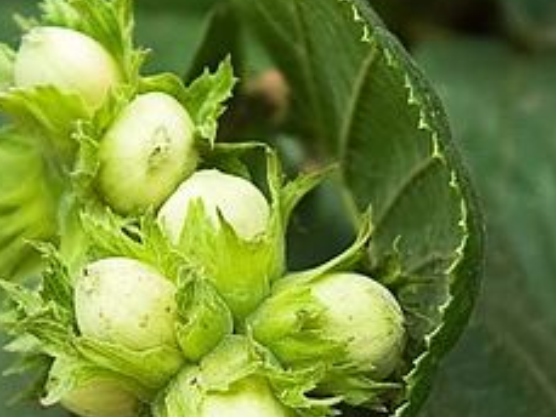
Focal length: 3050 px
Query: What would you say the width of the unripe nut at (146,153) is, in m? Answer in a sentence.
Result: From the image, the width of the unripe nut at (146,153) is estimated at 0.013 m.
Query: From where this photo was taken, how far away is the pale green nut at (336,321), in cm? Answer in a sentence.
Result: The estimated depth of the pale green nut at (336,321) from the camera is 40.7 cm.
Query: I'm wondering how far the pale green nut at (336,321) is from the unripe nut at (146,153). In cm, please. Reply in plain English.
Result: Straight-line distance, the unripe nut at (146,153) to the pale green nut at (336,321): 3.5 cm.
